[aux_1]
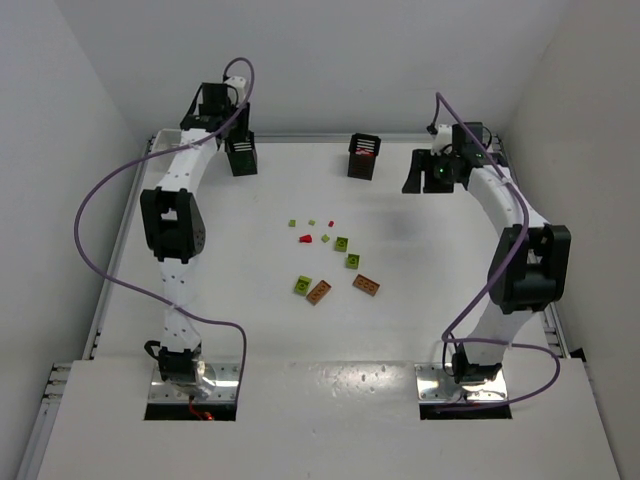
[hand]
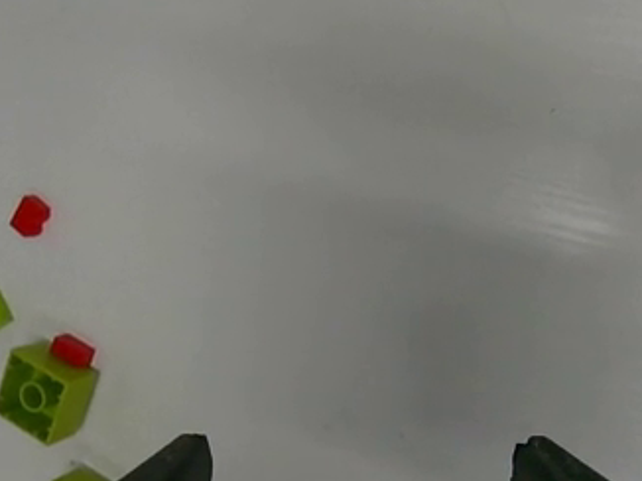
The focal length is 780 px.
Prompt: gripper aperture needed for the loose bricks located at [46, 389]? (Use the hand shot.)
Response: approximately 0.039 m

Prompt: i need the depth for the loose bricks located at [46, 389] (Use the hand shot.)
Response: approximately 0.328 m

